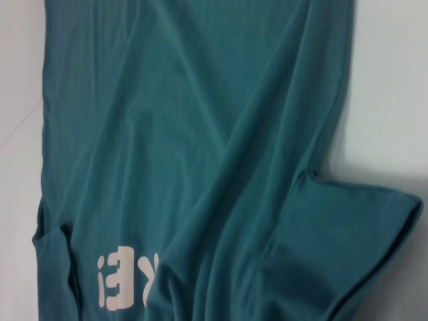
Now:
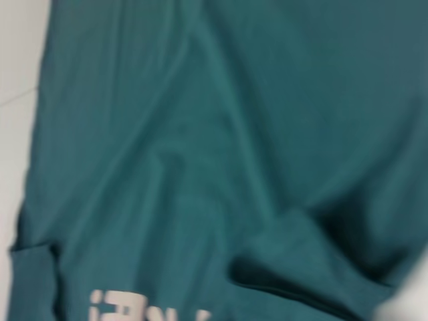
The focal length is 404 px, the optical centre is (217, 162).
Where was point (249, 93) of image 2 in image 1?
[191, 33]
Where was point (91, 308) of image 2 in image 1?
[99, 274]
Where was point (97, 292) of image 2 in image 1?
[101, 258]
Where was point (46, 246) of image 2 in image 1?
[59, 227]
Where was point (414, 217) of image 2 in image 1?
[329, 92]
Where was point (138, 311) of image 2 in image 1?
[130, 264]
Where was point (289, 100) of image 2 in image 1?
[223, 26]
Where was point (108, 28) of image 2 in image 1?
[86, 21]
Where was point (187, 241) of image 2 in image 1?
[161, 187]
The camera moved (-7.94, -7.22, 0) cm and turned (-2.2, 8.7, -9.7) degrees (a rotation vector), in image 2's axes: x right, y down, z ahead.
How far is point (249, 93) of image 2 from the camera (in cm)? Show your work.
Match in image 1: (191, 33)
Lens distortion: small
Corrected for the turn = (191, 33) rotated by (2.2, -8.7, 9.7) degrees = (152, 5)
Shift in x = 152 - 249 = -97 px
Pixels from centre = 152 - 217 = -65 px
Depth = (focal length × move right - pixels from centre × move ahead) / shift = (404 × (-7.94) - (-65) × 0) / (-97) = (-3207.76 - 0) / (-97) = -3207.76 / (-97) = 33.1 cm
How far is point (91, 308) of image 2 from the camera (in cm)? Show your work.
Match in image 1: (99, 274)
Lens distortion: small
Corrected for the turn = (99, 274) rotated by (2.2, -8.7, 9.7) degrees = (13, 236)
Shift in x = 13 - 91 = -78 px
Pixels from centre = 13 - 217 = -204 px
Depth = (focal length × move right - pixels from centre × move ahead) / shift = (404 × (-7.94) - (-204) × 0) / (-78) = (-3207.76 - 0) / (-78) = -3207.76 / (-78) = 41.1 cm
